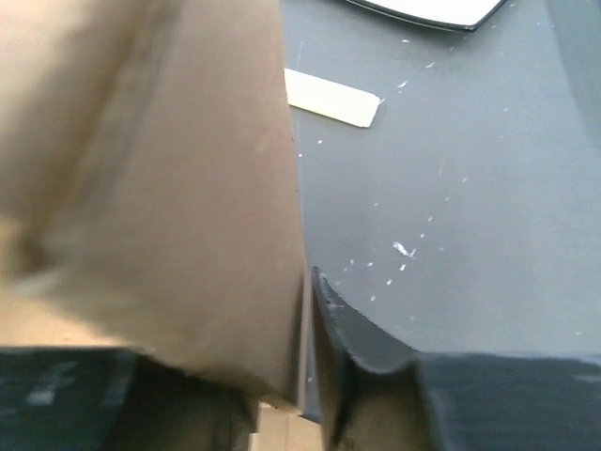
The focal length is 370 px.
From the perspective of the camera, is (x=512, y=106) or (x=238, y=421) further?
(x=512, y=106)

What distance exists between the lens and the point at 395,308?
0.643ft

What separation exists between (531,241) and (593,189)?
0.06 metres

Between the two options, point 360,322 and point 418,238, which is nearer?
point 360,322

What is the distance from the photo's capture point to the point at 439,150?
9.14 inches

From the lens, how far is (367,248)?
0.688ft

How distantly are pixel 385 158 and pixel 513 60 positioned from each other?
0.12 metres

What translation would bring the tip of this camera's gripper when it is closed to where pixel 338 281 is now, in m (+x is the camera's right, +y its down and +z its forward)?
(0.025, 0.009, 0.054)

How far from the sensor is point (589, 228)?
8.16 inches

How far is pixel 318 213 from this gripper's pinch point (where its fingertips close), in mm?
78

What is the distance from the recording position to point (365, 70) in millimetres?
260

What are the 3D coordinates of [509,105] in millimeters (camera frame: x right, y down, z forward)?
(139, -82, 243)

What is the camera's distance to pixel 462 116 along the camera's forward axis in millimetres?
241

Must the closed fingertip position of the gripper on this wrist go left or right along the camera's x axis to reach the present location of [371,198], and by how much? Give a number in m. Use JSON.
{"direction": "right", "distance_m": 0.046}

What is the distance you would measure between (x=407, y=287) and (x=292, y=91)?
0.14m

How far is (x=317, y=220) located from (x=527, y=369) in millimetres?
187

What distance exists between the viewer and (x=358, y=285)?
0.663ft

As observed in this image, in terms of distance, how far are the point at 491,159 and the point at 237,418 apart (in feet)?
0.73

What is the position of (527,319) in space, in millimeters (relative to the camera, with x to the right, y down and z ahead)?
(119, 48, 190)

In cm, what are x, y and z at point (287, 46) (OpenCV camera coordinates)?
(-0.9, -13.6, 27.4)

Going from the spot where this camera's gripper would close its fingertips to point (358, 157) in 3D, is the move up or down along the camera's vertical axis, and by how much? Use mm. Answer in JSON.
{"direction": "up", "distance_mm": 65}

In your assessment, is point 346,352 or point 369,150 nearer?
point 346,352

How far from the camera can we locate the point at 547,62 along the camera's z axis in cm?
25.5

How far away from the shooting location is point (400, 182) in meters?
0.23

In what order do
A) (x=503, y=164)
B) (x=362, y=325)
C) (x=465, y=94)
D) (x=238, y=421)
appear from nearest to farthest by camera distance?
(x=238, y=421) < (x=362, y=325) < (x=503, y=164) < (x=465, y=94)

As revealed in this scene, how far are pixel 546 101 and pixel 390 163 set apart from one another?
117 millimetres

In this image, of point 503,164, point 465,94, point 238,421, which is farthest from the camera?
point 465,94
